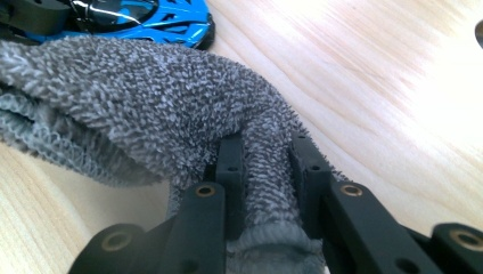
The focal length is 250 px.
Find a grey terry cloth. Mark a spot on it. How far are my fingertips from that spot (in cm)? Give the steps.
Where the fingertips would meet: pixel (260, 151), depth: about 11.2 cm
Grey terry cloth: pixel (121, 107), depth: about 6.8 cm
Ahead = object depth - fingertip depth = 6.8 - 11.2 = -4.4 cm
Right of the fingertips: about -4.2 cm
Down from the fingertips: about -1.5 cm
Straight-line distance = sqrt(ahead^2 + right^2 + down^2) = sqrt((-4.4)^2 + (-4.2)^2 + (-1.5)^2) = 6.3 cm
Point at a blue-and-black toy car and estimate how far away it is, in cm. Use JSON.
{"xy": [38, 21], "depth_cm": 11.5}
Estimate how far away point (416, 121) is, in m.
0.150
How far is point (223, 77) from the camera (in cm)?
9.0
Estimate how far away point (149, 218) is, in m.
0.119
